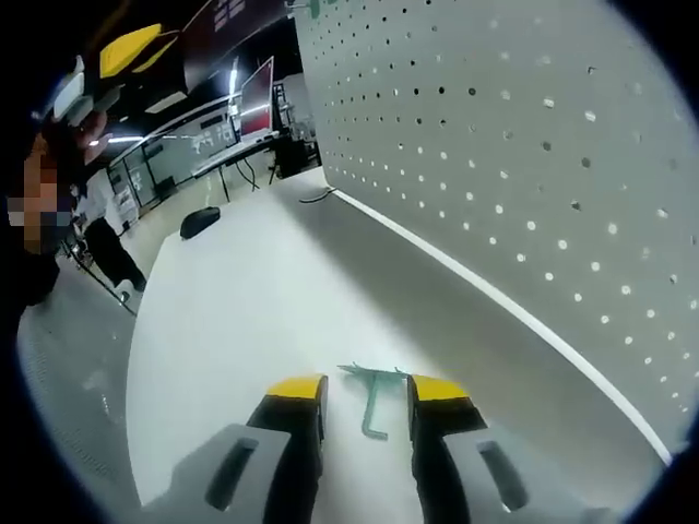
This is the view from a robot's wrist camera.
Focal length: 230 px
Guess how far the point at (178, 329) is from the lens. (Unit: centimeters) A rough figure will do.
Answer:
Around 19 cm.
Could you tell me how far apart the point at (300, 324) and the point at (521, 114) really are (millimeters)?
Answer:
Around 212 mm.
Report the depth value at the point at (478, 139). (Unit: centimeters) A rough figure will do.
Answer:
Around 12 cm.
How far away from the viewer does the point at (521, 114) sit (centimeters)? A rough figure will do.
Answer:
Around 8 cm.
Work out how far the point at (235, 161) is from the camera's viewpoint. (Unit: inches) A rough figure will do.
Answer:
Around 20 in.
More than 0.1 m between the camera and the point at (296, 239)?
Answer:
Yes.
